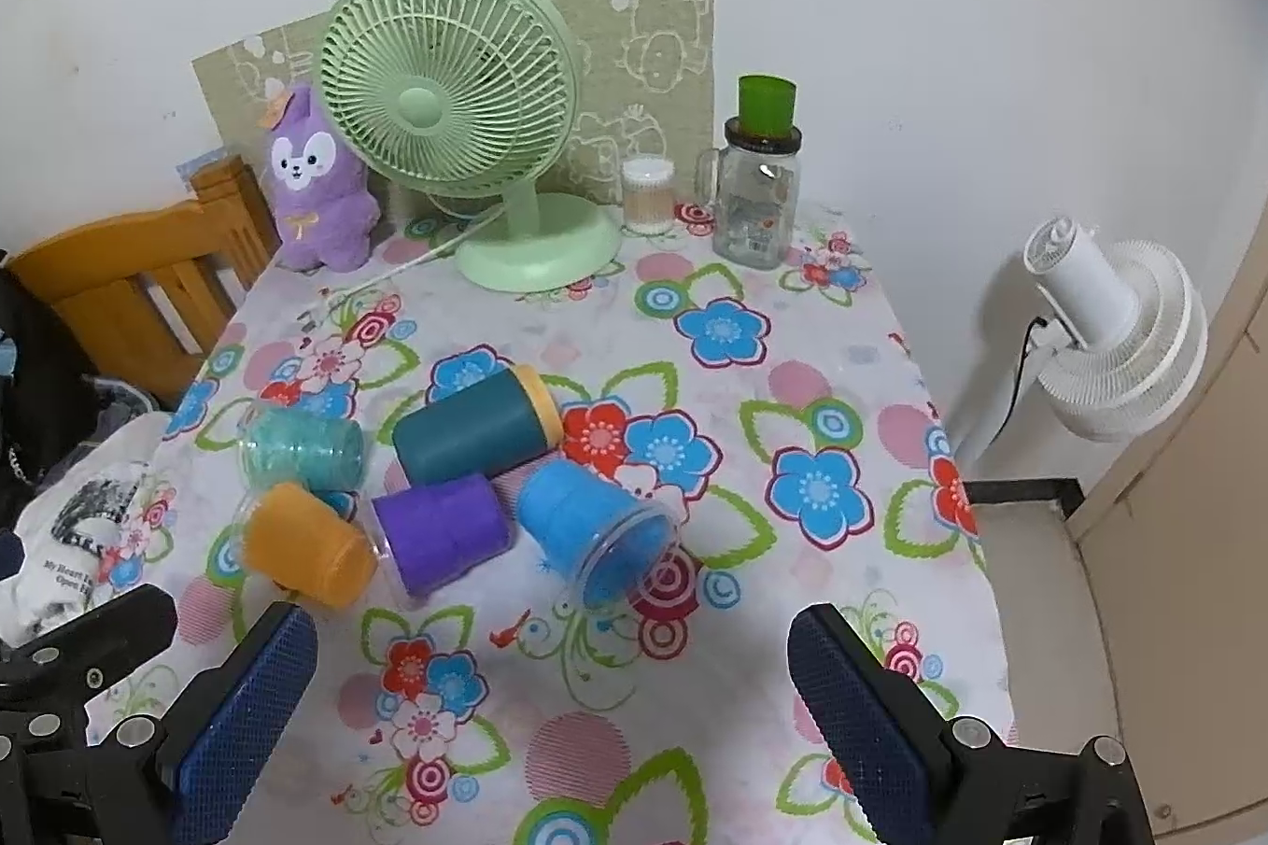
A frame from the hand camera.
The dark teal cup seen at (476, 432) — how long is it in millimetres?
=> 110 millimeters
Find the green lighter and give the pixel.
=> can't see any green lighter
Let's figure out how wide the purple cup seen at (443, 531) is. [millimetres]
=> 73 millimeters
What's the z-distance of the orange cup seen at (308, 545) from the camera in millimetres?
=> 332 millimeters
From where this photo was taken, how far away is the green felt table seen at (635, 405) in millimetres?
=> not in view
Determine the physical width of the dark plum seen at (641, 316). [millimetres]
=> not in this picture
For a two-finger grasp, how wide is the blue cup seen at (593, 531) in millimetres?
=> 62 millimeters
